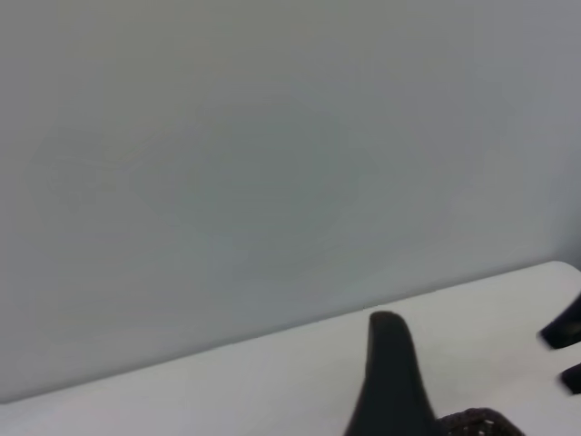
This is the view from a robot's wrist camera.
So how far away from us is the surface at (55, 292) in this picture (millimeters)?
Around 695 mm.
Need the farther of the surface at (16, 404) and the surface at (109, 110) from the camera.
The surface at (16, 404).
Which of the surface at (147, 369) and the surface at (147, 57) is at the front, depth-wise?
The closer one is the surface at (147, 57).
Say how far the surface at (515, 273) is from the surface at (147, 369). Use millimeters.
About 629 mm, straight-line.
